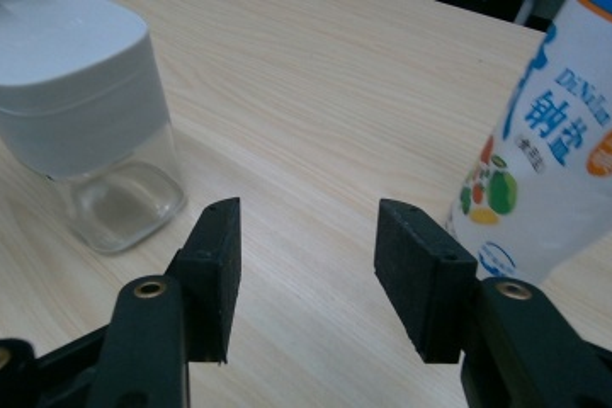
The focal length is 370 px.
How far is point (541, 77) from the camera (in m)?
0.141
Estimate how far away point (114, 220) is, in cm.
21.4
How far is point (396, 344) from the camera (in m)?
0.190
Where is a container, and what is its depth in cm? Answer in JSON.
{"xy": [51, 62], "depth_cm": 14.3}
